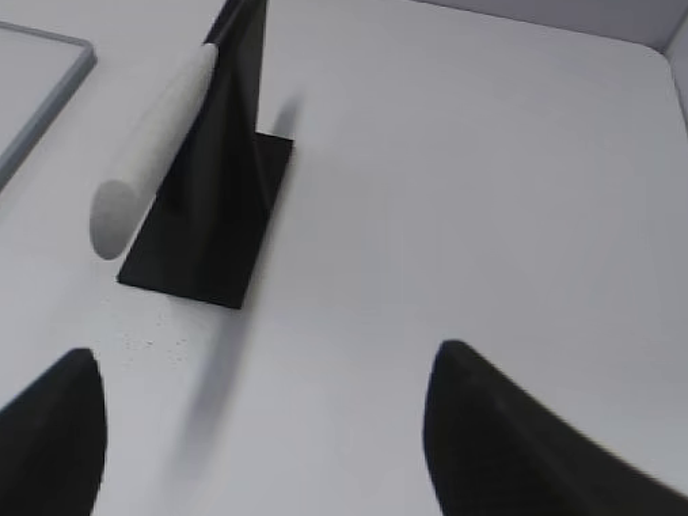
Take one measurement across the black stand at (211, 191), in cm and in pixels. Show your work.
Actual span ≈ 17.6 cm
Opposite edges: (178, 294), (264, 28)
Span in the image = √((264 − 178)² + (294 − 28)²) = 280 px
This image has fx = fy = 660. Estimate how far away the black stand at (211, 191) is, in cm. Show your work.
Depth = focal length × actual span / span in the image = 660 × 17.6 / 280 = 41.5 cm
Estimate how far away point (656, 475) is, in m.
0.36
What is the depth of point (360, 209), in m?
0.47
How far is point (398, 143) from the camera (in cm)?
51.8
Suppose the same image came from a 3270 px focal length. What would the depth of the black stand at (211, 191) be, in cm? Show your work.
Depth = focal length × actual span / span in the image = 3270 × 17.6 / 280 = 205.5 cm
